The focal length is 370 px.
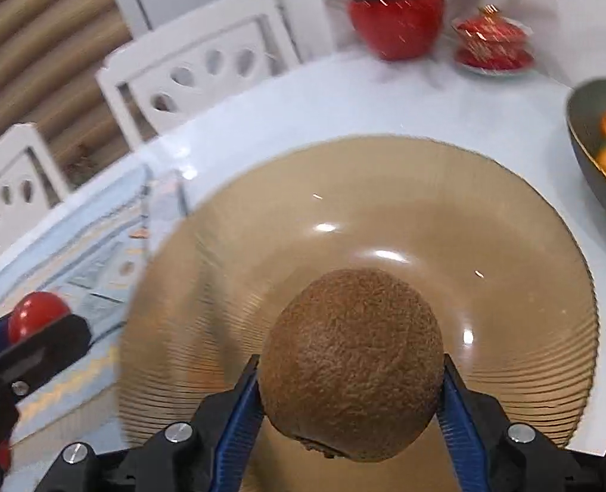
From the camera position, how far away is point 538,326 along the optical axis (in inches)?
6.60

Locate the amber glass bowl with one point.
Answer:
[527,248]

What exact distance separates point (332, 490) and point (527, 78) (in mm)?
541

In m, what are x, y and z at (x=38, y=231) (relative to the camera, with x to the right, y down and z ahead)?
(-0.481, -0.035, 0.540)

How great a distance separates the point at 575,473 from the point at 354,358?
0.202 ft

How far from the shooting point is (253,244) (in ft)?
0.917

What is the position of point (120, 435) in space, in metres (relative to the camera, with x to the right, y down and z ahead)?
(-0.143, 0.137, 0.227)

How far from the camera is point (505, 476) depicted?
2.27 inches

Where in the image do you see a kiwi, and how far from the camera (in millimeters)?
(353, 361), 85 millimeters

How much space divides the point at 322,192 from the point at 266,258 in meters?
0.065

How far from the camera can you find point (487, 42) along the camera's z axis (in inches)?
14.84

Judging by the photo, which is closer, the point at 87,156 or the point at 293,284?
the point at 293,284

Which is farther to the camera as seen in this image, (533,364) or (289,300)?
(289,300)

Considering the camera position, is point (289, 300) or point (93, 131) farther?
point (93, 131)

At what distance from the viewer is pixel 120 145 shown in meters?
1.721

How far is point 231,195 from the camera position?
0.273 m

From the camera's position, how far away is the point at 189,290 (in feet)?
0.841

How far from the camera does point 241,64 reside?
26.55 inches

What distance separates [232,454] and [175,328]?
17.7 cm
